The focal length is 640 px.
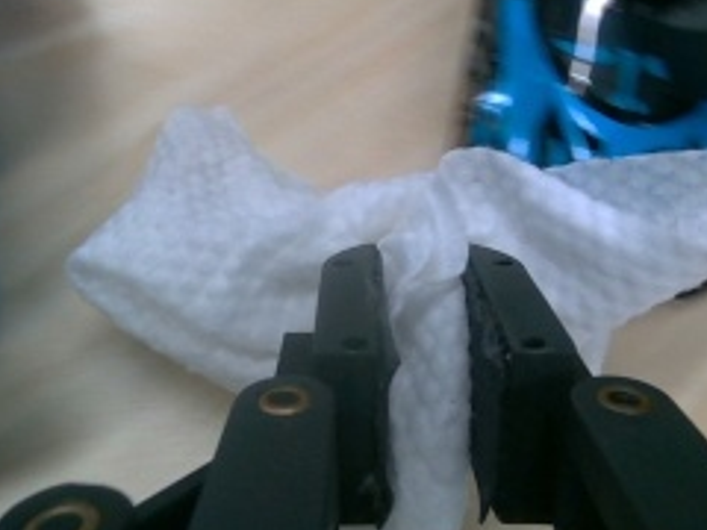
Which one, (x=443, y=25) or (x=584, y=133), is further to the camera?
(x=443, y=25)

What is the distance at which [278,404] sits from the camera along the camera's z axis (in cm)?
6.5

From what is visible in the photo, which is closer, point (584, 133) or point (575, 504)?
point (575, 504)

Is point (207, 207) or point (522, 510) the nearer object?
point (522, 510)

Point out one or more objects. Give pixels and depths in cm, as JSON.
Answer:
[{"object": "white wet wipe", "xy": [219, 260], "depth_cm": 9.3}]

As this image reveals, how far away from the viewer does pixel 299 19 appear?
16.5 centimetres

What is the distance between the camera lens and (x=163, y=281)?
92 millimetres

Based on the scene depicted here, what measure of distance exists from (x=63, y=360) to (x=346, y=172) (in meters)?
0.070

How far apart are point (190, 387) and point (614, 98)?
0.345ft

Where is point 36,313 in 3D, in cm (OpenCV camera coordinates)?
(-6.0, 0.9, 12.1)

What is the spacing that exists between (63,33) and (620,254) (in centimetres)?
13.5

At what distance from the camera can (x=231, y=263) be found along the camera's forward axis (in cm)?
9.3

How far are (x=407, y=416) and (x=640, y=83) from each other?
97mm

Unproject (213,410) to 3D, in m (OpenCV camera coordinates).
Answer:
(-0.026, 0.027, 0.118)

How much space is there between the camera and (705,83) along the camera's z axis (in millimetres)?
123

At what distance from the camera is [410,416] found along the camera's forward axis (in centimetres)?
8.4

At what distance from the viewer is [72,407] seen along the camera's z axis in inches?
4.51

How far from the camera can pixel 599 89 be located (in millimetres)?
136
